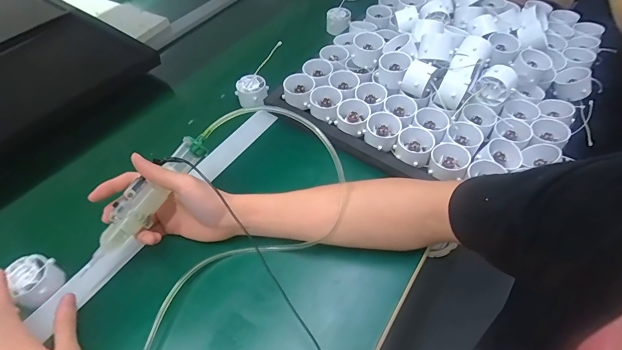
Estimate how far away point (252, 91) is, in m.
0.597
